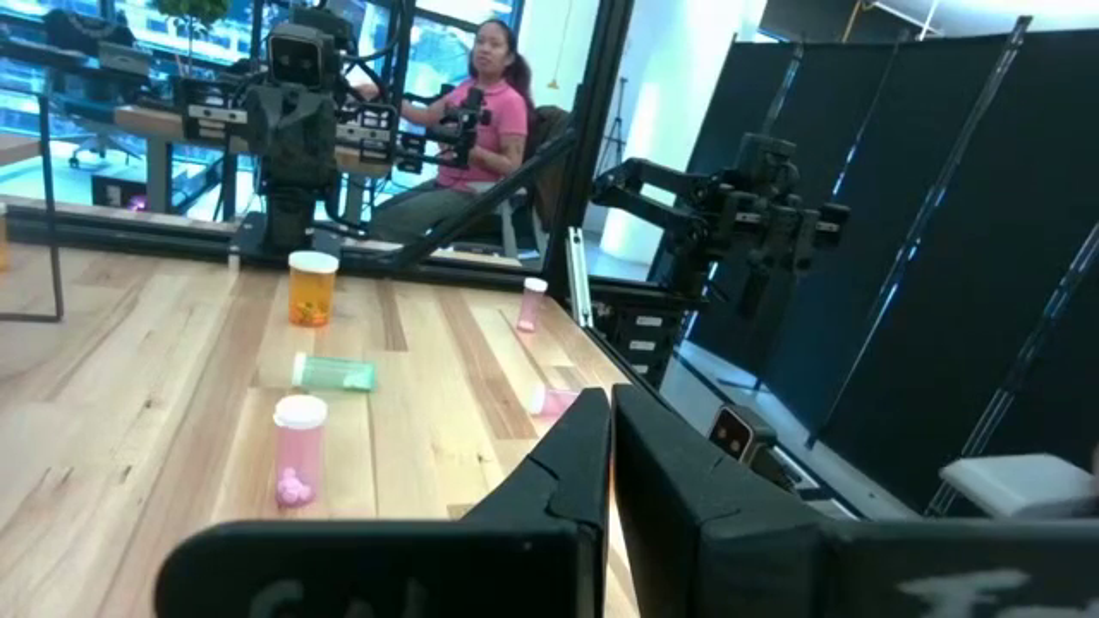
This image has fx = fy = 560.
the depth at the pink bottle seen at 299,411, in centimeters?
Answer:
Roughly 31.4 cm.
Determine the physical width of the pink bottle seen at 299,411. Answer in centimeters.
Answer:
That'd be about 2.3 cm.
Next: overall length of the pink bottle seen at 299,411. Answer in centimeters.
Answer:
It comes to about 6.7 cm.
